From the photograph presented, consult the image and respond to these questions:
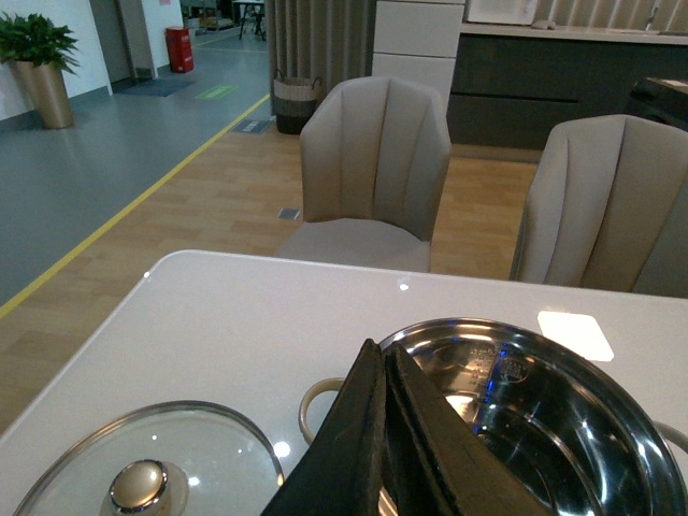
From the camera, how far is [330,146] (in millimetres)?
1397

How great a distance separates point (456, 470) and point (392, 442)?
0.02 m

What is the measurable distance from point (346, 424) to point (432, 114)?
130.0 cm

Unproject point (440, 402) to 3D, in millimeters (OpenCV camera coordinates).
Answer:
(18, 25, 79)

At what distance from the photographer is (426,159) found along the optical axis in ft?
4.28

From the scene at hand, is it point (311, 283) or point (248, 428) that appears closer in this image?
point (248, 428)

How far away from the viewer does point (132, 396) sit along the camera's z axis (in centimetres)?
51.4

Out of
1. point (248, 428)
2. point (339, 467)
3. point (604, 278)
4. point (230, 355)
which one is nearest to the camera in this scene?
point (339, 467)

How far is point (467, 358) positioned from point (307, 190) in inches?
44.40

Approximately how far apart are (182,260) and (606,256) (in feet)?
3.43

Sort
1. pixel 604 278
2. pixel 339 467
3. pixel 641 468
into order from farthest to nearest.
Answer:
1. pixel 604 278
2. pixel 641 468
3. pixel 339 467

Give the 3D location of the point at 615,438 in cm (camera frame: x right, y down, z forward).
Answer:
(21.8, 13.9, 34.0)

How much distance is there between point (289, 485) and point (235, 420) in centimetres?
45.1

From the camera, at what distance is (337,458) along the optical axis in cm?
6.4

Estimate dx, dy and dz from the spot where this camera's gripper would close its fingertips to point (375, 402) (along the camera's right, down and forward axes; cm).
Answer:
(-0.3, 0.4, -2.4)

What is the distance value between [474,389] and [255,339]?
314mm

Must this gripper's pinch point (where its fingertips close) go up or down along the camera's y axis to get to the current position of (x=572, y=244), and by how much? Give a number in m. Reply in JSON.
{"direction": "up", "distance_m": 0.073}

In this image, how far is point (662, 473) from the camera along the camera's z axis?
303 millimetres

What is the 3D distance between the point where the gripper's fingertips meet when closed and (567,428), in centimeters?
35.3

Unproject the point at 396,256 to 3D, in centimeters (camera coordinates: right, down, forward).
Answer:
(16.4, -2.5, 133.1)

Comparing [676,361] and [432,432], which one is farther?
[676,361]

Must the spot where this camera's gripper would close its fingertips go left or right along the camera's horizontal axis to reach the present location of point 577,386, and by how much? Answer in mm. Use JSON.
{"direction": "right", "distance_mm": 195}

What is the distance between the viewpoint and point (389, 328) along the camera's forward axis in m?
0.63

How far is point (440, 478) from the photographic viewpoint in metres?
0.06

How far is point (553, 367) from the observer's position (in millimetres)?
384

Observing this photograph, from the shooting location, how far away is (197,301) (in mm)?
670

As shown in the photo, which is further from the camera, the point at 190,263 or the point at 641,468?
the point at 190,263
